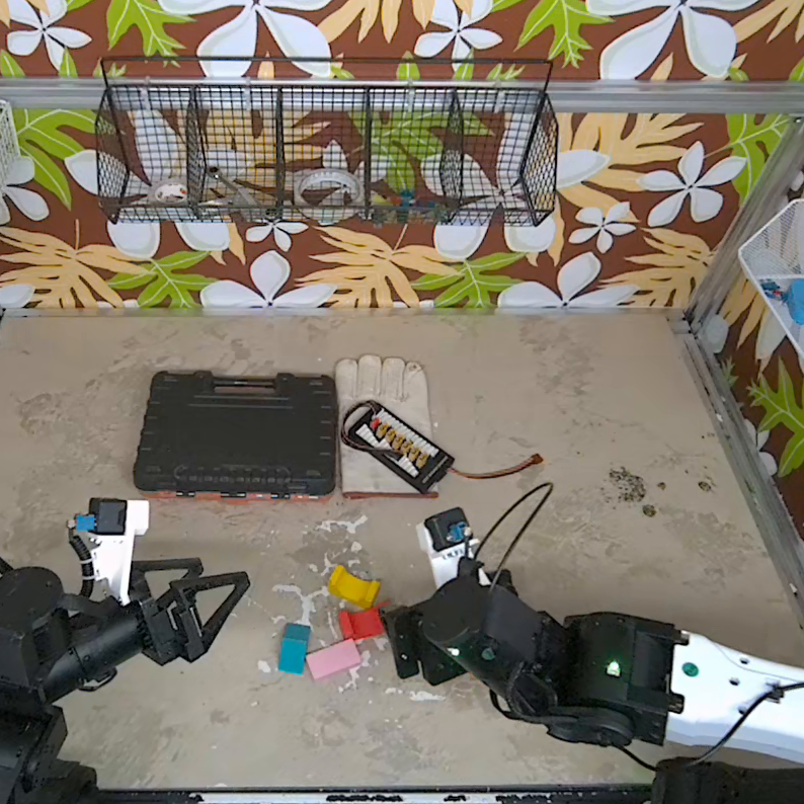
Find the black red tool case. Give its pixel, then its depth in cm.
(203, 436), 101.5 cm
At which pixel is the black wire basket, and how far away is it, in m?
(288, 139), 0.981 m
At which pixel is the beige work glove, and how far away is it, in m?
(400, 387), 1.112 m
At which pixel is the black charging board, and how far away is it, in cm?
(411, 457), 102.0 cm
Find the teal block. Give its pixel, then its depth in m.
(292, 658), 0.869 m
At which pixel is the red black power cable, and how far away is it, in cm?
(533, 460), 104.6 cm
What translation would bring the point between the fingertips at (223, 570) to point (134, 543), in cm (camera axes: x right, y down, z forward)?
-7.1, -4.0, -6.5
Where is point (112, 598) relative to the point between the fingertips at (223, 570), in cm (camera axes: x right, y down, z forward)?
-9.0, 1.0, -6.3
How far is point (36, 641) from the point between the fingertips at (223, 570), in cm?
20.1
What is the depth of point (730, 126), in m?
1.010
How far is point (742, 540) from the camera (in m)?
0.976
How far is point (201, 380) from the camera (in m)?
1.070
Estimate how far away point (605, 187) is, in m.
1.076
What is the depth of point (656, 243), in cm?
116.2
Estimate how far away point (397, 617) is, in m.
0.658
